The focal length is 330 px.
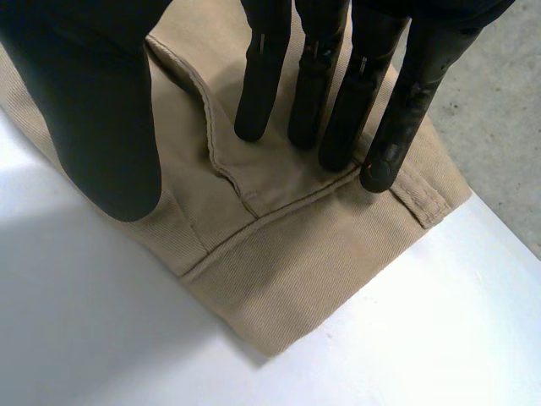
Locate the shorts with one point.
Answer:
[296, 280]

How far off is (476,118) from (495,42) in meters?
0.126

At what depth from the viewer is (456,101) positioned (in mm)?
610

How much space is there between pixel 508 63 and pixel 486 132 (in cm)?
11.5

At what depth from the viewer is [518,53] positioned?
547 mm

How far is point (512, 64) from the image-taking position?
55.4cm

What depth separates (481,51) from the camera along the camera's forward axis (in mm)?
574

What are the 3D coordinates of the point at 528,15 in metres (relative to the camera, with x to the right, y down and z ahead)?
(0.420, -0.297, 0.532)

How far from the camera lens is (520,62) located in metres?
0.548

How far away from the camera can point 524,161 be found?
0.573 metres

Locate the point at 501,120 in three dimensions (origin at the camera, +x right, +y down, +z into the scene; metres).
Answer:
(0.411, -0.140, 0.578)

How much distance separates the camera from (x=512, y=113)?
22.37 inches

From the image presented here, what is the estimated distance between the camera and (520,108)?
56.1 centimetres
